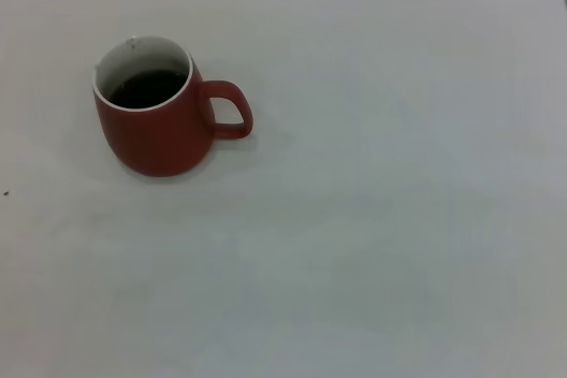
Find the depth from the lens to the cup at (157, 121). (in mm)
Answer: About 525 millimeters
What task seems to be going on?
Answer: It isn't certain, but the camera may be approaching the mug to pick it up.
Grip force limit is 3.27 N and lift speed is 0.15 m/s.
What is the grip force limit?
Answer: 3.27 N
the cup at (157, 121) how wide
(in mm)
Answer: About 95 millimeters
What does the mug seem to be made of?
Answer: It looks like glazed ceramic.
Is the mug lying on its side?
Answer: No, the mug is standing upright.
